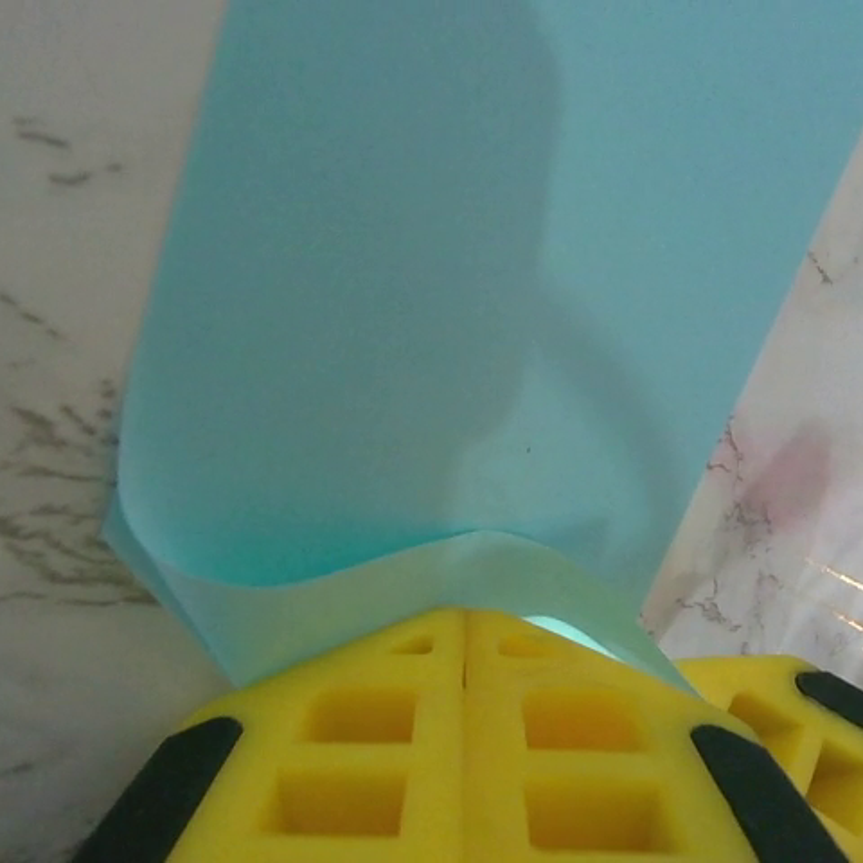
(1) Under 10 cm from my fingertips to the teal paper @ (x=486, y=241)? Write 1 for yes and 0 for no.
Solution: 1
